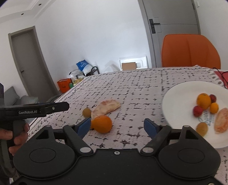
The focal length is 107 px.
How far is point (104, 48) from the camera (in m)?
1.777
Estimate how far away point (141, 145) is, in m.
0.173
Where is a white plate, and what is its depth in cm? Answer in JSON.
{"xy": [178, 94], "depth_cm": 23.1}
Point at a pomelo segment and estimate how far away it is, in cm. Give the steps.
Pixel: (105, 108)
Opposite edges: (91, 113), (118, 101)
Span in pixels = √((118 − 91)² + (113 − 101)²) = 30 px
Actual span ≈ 8.2 cm
Depth = focal length × actual span / span in pixels = 107 × 8.2 / 30 = 29.2 cm
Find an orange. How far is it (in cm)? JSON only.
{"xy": [103, 124], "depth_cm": 20.7}
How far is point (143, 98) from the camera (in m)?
0.297
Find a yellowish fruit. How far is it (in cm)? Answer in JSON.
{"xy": [86, 112], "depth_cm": 27.6}
